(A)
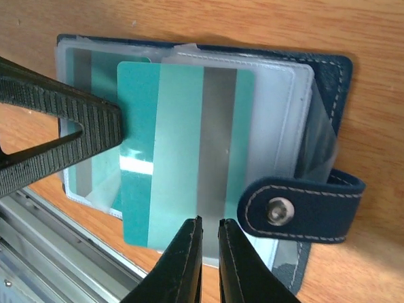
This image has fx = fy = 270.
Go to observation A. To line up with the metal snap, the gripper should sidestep right.
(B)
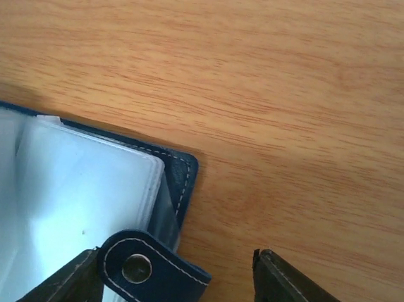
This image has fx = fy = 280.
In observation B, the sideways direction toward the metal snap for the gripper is left.
